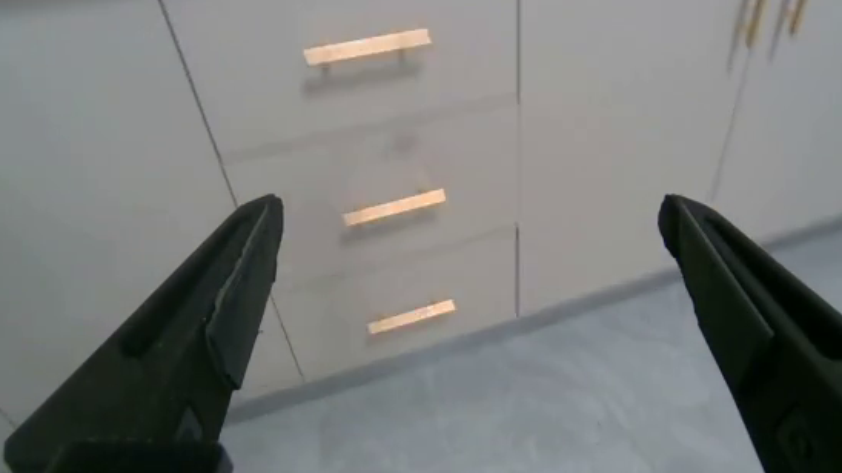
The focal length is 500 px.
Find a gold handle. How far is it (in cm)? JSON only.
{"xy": [324, 54], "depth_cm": 62.6}
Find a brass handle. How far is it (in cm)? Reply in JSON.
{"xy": [430, 198], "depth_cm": 80.3}
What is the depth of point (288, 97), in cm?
64.4
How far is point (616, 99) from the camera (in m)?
0.840
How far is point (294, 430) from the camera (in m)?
0.903
